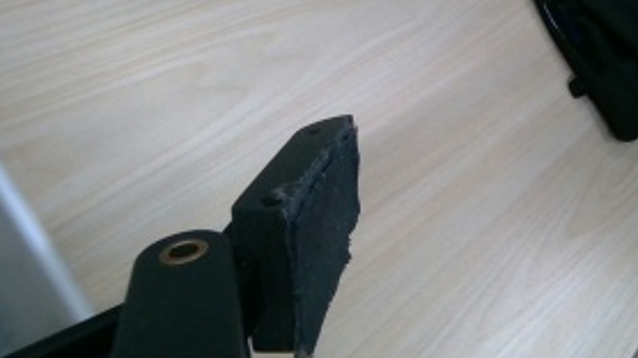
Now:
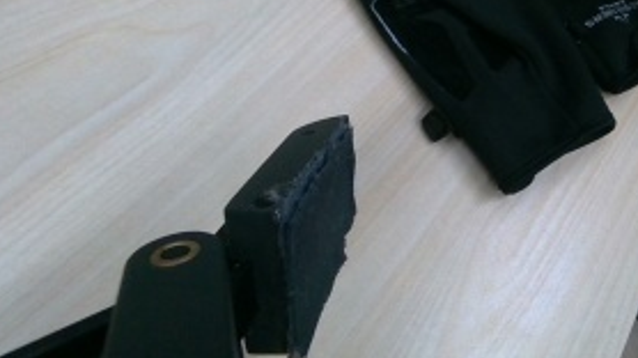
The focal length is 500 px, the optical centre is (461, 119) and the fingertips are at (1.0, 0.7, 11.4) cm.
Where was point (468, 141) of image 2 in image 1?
[596, 102]
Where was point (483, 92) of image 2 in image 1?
[611, 73]
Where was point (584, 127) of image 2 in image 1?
out of view
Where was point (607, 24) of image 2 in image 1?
out of view
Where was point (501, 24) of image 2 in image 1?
[626, 33]
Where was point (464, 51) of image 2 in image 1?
[600, 45]
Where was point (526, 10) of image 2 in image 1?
out of view
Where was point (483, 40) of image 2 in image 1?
[611, 41]
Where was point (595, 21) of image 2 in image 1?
out of view
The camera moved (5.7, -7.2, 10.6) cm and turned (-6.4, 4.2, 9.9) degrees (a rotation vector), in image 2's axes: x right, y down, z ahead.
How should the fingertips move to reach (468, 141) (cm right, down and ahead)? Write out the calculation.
Same point in image 1: (596, 102)
Lens distortion: small
With the camera's turn undone = (596, 102) rotated by (6.4, -4.2, -9.9) degrees = (549, 27)
Parallax in y = 27 − 141 = -114 px
Pixels from centre = 27 − 119 = -92 px
Depth = (focal length × move down − pixels from centre × move ahead) / parallax = (500 × (-7.2) − (-92) × 10.6) / (-114) = (-3600 − (-975.2)) / (-114) = -2624.8 / (-114) = 23.0 cm
Right of the camera = (x − centre x) × depth / focal length = (468 − 461) × 23.0 / 500 = 0.3 cm
Down from the camera = (y − centre y) × depth / focal length = (141 − 119) × 23.0 / 500 = 1.0 cm
Offset = (right, down, depth) − fingertips = (0.3, 1.0, 23.0) − (1.0, 0.7, 11.4) = (-0.7, 0.3, 11.6) cm
Between the fingers? no
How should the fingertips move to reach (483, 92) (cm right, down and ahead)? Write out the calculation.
Same point in image 1: (611, 73)
Lens distortion: small
With the camera's turn undone = (611, 73) rotated by (6.4, -4.2, -9.9) degrees = (560, -5)
Parallax in y = -5 − 92 = -97 px
Pixels from centre = -5 − 119 = -124 px
Depth = (focal length × move down − pixels from centre × move ahead) / parallax = (500 × (-7.2) − (-124) × 10.6) / (-97) = (-3600 − (-1314.4)) / (-97) = -2285.6 / (-97) = 23.6 cm
Right of the camera = (x − centre x) × depth / focal length = (483 − 461) × 23.6 / 500 = 1.0 cm
Down from the camera = (y − centre y) × depth / focal length = (92 − 119) × 23.6 / 500 = -1.3 cm
Offset = (right, down, depth) − fingertips = (1.0, -1.3, 23.6) − (1.0, 0.7, 11.4) = (0.0, -2.0, 12.2) cm
Between the fingers? no
